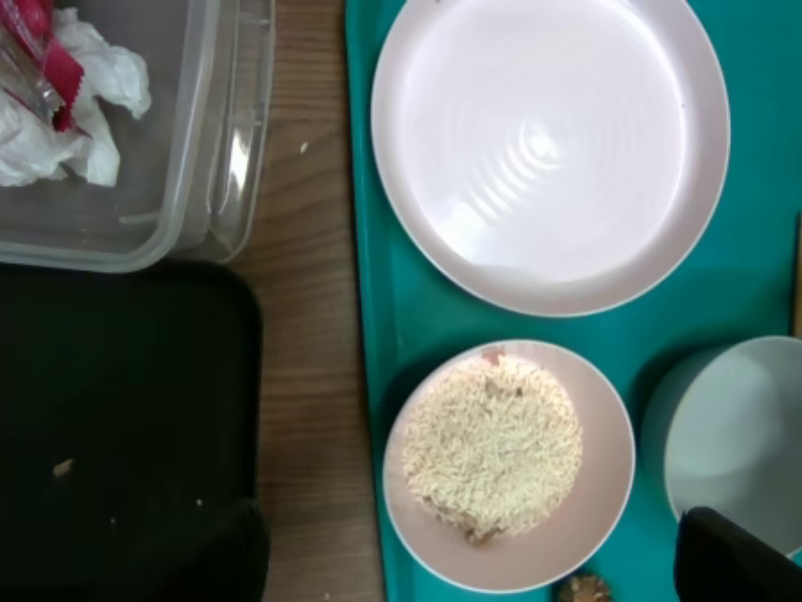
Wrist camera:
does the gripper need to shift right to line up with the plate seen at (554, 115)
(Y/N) Y
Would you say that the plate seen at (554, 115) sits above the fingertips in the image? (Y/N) Y
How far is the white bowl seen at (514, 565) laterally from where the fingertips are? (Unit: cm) 2.1 centimeters right
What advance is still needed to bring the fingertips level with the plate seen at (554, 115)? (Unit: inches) 9.9 inches
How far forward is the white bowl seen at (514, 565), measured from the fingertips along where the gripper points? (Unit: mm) 135 millimeters
